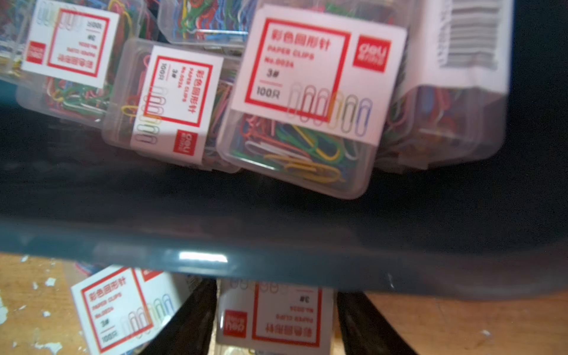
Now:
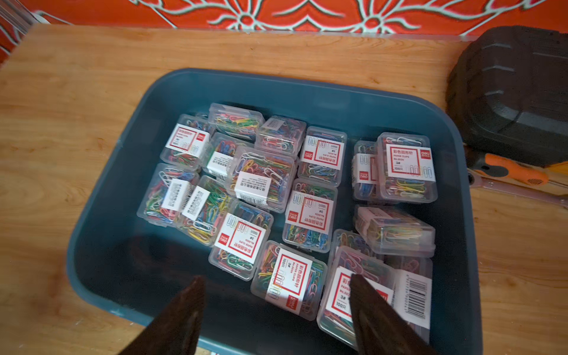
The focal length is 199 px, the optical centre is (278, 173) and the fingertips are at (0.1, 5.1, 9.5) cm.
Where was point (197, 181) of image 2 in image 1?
out of view
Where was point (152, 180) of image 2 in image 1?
out of view
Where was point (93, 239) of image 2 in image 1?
out of view
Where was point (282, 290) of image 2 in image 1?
[163, 123]
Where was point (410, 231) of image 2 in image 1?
out of view
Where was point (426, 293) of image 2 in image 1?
[501, 7]
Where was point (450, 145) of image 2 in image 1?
out of view
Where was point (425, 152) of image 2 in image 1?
out of view
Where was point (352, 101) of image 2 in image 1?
out of view
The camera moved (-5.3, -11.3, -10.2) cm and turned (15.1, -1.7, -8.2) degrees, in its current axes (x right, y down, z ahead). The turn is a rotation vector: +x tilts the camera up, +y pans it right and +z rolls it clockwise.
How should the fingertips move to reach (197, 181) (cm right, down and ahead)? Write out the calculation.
In image 1: out of view, so can't triangulate
Depth by eye ~ 26.1 cm
Right of the camera = (x - centre x) * depth / focal length = (197 - 278) * 26.1 / 199 = -10.6 cm
Down from the camera = (y - centre y) * depth / focal length = (181 - 173) * 26.1 / 199 = 1.0 cm
From the fingertips = (right, down, depth) - fingertips = (-10.6, 1.0, 26.1) - (0.1, 5.1, 9.5) = (-10.7, -4.1, 16.6) cm
Between the fingers? no
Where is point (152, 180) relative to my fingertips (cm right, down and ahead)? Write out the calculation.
In image 1: out of view, so can't triangulate
Depth by eye ~ 25.7 cm
Right of the camera = (x - centre x) * depth / focal length = (152 - 278) * 25.7 / 199 = -16.3 cm
Down from the camera = (y - centre y) * depth / focal length = (180 - 173) * 25.7 / 199 = 0.9 cm
From the fingertips = (right, down, depth) - fingertips = (-16.3, 0.9, 25.7) - (0.1, 5.1, 9.5) = (-16.4, -4.2, 16.2) cm
Between the fingers? no
